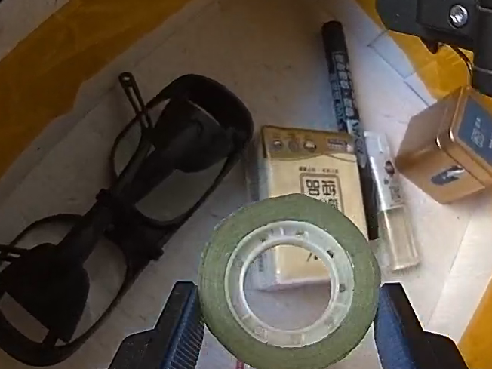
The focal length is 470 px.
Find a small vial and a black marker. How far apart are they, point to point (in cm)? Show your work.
Small vial: pixel (398, 251), depth ~ 25.4 cm
Black marker: pixel (331, 33), depth ~ 27.4 cm
Offset across the image ~ 13.4 cm
Depth offset = 27.4 - 25.4 = 2.0 cm
Distance = sqrt(offset across the image**2 + depth offset**2) = sqrt(13.4**2 + 2.0**2) = 13.5 cm
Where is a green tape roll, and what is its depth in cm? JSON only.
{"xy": [290, 220], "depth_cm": 12.3}
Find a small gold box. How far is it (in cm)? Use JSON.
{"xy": [453, 152], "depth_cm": 24.3}
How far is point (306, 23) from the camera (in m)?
0.278
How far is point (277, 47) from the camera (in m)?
0.263
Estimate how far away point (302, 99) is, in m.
0.260
